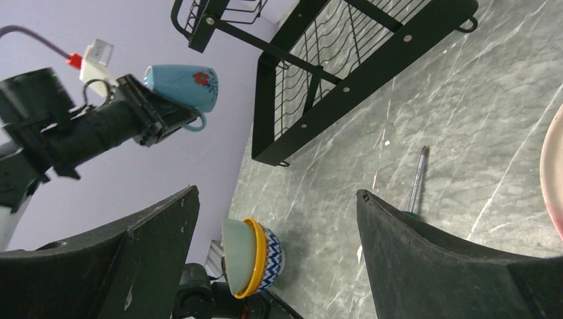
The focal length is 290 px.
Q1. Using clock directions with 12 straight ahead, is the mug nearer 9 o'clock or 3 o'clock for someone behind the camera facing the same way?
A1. 9 o'clock

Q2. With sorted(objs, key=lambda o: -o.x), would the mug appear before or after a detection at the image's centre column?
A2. after

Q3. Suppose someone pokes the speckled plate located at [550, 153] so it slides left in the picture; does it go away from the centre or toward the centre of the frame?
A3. toward the centre

